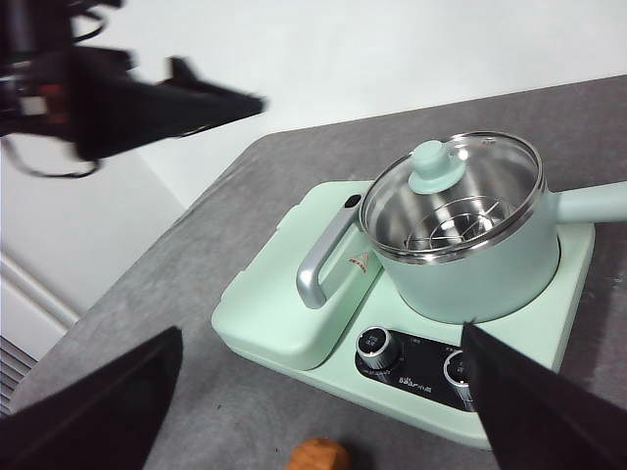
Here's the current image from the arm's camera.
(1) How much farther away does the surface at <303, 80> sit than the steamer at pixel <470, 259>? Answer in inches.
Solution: 23.8 in
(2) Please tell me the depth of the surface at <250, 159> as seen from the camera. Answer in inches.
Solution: 41.7 in
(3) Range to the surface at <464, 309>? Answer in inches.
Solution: 14.5 in
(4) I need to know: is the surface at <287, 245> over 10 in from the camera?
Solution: Yes
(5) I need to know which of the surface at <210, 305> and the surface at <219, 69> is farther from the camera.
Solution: The surface at <219, 69>
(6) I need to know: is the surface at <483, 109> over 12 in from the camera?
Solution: Yes
